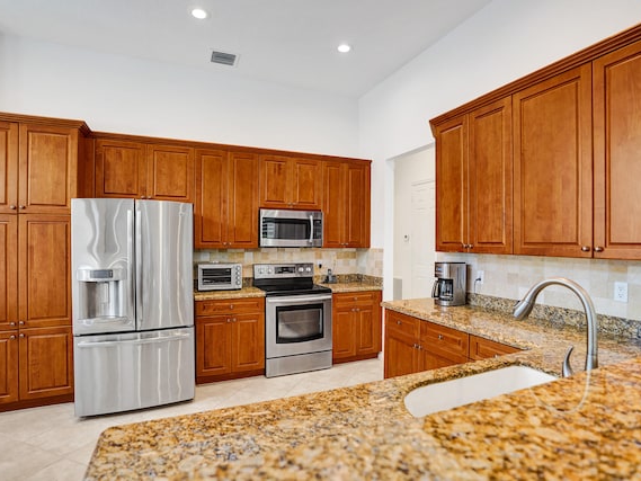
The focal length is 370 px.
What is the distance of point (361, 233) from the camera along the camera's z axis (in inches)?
179

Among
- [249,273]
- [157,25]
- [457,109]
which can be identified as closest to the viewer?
[457,109]

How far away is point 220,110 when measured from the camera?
4.21m

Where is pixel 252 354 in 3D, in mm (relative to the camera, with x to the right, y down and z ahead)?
(-682, 1153, 3758)

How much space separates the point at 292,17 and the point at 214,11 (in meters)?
0.63

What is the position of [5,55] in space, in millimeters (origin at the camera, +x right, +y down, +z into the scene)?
(-2891, -1695, 3465)

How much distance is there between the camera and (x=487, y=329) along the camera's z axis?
2.16 metres

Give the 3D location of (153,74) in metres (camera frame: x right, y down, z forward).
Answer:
(-1.76, -1.75, 3.95)

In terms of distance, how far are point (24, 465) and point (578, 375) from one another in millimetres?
3117

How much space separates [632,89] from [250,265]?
11.8 ft

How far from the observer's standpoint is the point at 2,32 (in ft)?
11.2

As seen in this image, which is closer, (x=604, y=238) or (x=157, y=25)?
(x=604, y=238)

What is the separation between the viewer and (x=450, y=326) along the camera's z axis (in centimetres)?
233

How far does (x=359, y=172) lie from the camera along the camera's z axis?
14.9ft

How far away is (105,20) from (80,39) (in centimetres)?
52

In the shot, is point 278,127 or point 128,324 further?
point 278,127

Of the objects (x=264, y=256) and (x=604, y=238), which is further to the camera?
(x=264, y=256)

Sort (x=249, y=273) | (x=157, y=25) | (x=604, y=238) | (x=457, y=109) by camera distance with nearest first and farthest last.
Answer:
(x=604, y=238) → (x=457, y=109) → (x=157, y=25) → (x=249, y=273)

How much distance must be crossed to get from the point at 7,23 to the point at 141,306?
2737 millimetres

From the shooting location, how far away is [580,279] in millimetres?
2182

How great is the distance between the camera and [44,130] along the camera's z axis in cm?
307

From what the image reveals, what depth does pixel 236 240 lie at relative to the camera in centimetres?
396

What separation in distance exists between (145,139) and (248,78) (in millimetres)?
1425
